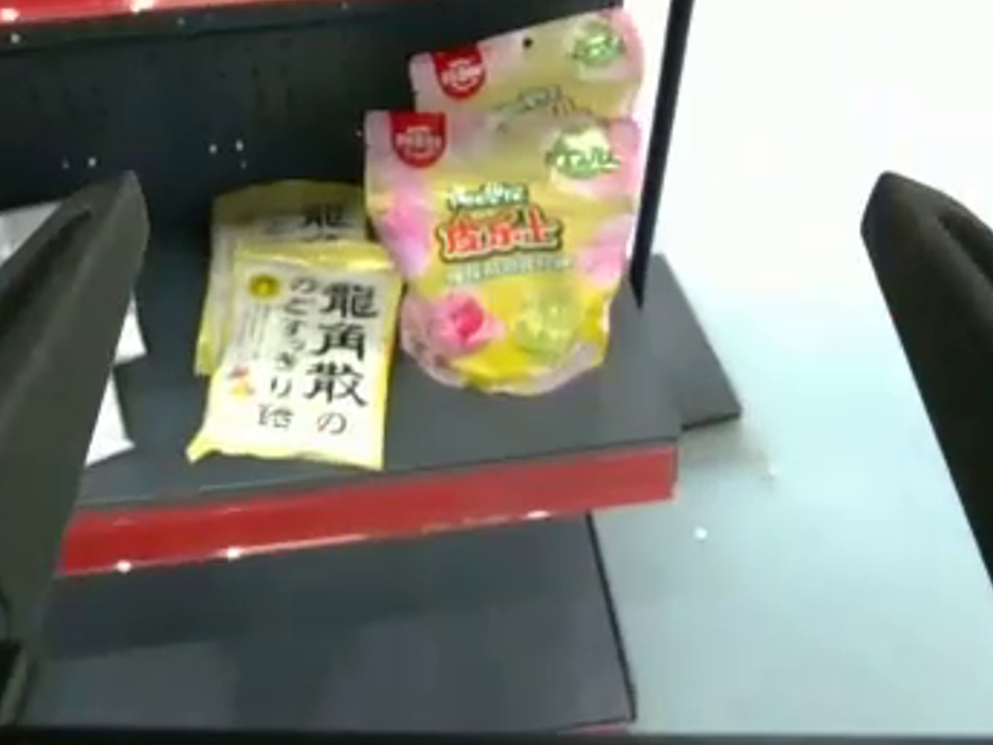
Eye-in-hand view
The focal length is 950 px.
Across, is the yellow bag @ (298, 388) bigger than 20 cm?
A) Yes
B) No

B)

